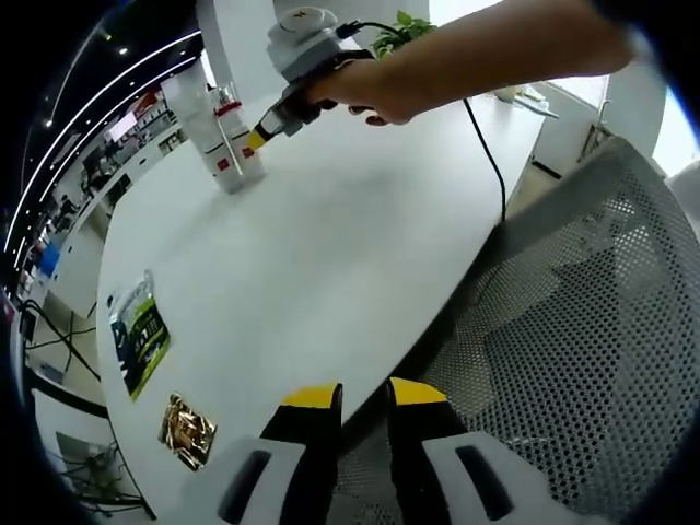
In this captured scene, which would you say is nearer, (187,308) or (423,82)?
(423,82)

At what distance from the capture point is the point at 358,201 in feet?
0.80

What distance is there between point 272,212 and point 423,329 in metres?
0.21

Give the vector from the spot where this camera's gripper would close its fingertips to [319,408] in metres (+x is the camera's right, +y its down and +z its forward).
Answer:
(-0.015, 0.004, -0.040)

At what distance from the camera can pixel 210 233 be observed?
249 millimetres

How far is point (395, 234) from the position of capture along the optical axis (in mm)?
214

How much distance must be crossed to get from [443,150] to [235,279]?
13.13 inches

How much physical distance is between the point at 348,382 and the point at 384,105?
8.68 inches

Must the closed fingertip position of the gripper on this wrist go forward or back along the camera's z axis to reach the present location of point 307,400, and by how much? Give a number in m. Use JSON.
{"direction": "back", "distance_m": 0.035}

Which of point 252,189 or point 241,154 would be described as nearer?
point 241,154

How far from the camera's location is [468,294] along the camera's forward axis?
183mm

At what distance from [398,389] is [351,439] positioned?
69mm

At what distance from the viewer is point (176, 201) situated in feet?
1.07

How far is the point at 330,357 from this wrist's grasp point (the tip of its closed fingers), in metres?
0.04

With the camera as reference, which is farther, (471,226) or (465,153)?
(465,153)

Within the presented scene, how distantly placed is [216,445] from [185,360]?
0.279 ft

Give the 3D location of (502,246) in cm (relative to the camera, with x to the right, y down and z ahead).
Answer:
(13.6, -3.0, 19.1)

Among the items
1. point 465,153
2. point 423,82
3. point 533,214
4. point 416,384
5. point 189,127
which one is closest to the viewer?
point 416,384

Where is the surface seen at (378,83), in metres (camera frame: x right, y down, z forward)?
(0.015, -0.157, 0.138)

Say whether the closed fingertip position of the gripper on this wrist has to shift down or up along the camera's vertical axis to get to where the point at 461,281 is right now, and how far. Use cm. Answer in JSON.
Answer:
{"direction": "up", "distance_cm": 4.7}

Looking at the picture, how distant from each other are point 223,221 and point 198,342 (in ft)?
0.54

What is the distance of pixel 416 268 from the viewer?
191 millimetres

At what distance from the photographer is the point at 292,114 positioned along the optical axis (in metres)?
0.18

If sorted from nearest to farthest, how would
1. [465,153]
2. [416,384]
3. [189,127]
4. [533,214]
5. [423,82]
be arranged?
[416,384], [423,82], [533,214], [189,127], [465,153]

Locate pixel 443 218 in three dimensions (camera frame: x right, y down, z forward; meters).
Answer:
(0.084, -0.060, 0.221)

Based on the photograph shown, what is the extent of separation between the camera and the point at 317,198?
0.26 m

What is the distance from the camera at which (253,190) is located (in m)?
0.29
